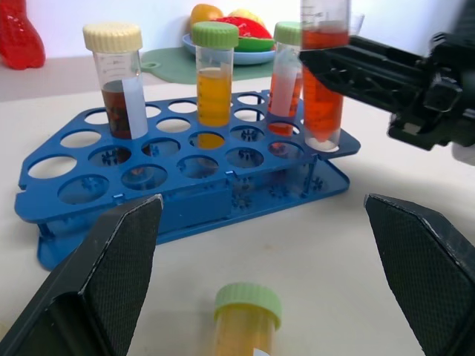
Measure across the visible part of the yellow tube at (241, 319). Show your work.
Actual span ≈ 3.3 cm
Opposite edges: (214, 319), (280, 319)
Span in pixels = 280 - 214 = 66 px
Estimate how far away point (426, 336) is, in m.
0.07
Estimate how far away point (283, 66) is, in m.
0.25
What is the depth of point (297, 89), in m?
0.26
